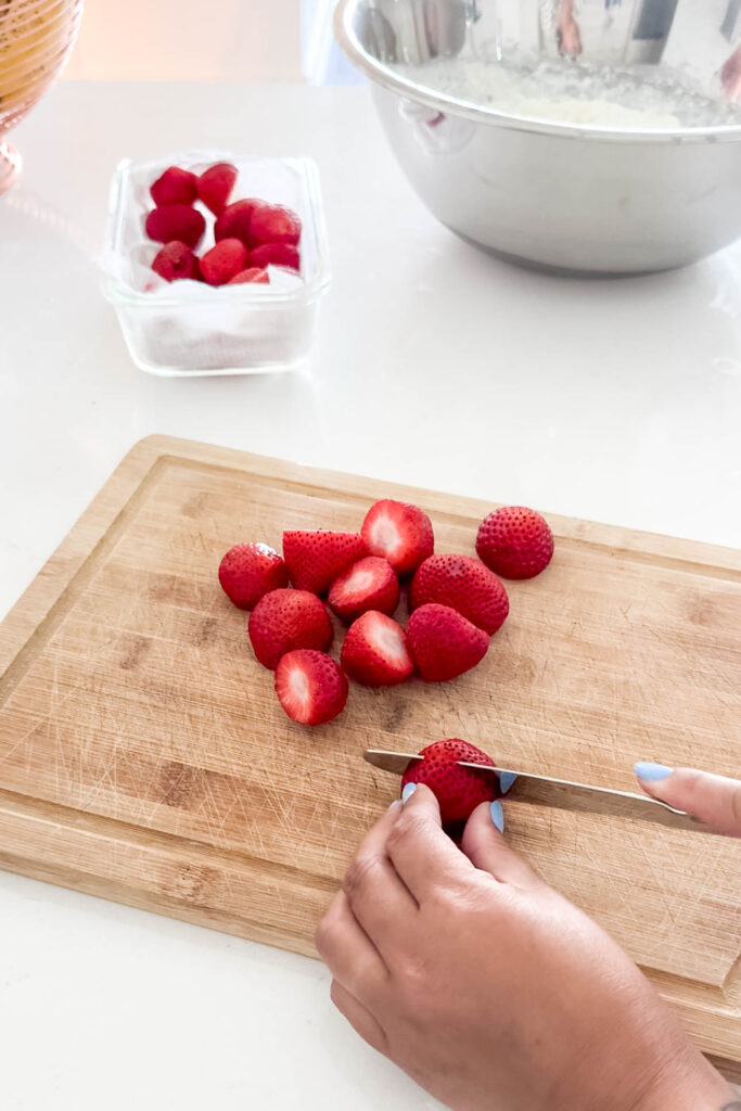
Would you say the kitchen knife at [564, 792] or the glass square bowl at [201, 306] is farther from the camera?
the glass square bowl
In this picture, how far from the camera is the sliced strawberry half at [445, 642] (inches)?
26.0 in
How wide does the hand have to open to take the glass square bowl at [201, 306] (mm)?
112 mm
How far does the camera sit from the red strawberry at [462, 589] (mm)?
683 mm
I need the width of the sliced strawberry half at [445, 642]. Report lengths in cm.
3.3 cm
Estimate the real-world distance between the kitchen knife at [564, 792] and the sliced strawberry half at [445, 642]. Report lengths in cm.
8.1 cm
